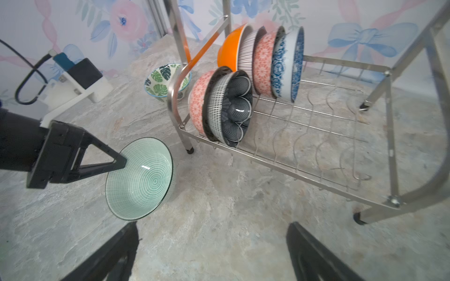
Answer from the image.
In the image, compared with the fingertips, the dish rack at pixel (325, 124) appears higher.
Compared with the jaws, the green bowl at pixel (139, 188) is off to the left.
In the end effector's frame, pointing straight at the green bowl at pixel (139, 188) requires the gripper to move down.
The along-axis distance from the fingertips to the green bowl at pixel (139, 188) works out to 13.9 centimeters.
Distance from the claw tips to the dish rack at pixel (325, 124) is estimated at 35.0 centimeters.
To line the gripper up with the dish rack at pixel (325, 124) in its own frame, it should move 24.4 centimeters right and 3.4 centimeters down.
